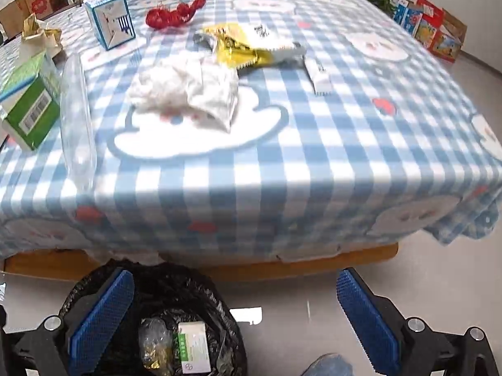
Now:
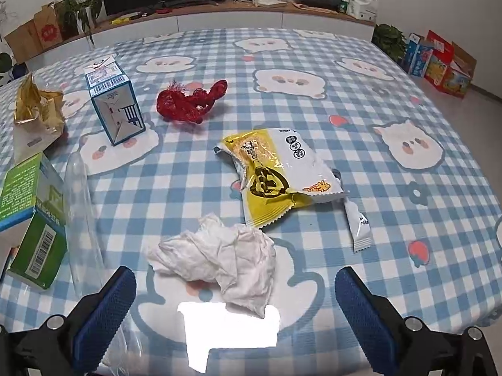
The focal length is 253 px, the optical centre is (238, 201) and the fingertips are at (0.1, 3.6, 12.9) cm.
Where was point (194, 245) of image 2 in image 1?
[167, 67]
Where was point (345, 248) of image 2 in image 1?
[307, 92]
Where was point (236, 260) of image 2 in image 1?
[202, 75]
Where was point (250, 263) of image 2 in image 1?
[214, 80]
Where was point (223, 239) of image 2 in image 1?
[192, 58]
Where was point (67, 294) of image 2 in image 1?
[53, 147]
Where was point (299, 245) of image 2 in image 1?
[264, 86]
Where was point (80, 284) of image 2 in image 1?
[66, 137]
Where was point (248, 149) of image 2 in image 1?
[219, 31]
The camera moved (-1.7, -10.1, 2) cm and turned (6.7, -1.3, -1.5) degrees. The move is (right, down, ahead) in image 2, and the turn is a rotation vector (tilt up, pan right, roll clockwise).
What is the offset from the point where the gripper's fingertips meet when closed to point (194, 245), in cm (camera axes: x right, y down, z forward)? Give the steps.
In image 1: (167, 67)
Lens distortion: too large to triangulate
Depth ~ 14.2 cm
Right of the camera = (x - centre x) * depth / focal length = (194 - 238) * 14.2 / 253 = -2.5 cm
Down from the camera = (y - centre y) * depth / focal length = (245 - 201) * 14.2 / 253 = 2.5 cm
From the fingertips = (right, down, depth) - fingertips = (-2.5, 2.5, 14.2) - (0.1, 3.6, 12.9) = (-2.6, -1.1, 1.3) cm
Would closing now pinch that exact spot? no
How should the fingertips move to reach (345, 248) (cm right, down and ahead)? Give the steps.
In image 1: (307, 92)
Lens distortion: too large to triangulate
Depth ~ 17.5 cm
Right of the camera ~ 8.0 cm
Down from the camera ~ 3.5 cm
From the fingertips = (right, down, depth) - fingertips = (8.0, 3.5, 17.5) - (0.1, 3.6, 12.9) = (7.9, -0.1, 4.6) cm
Would closing now pinch that exact spot? no
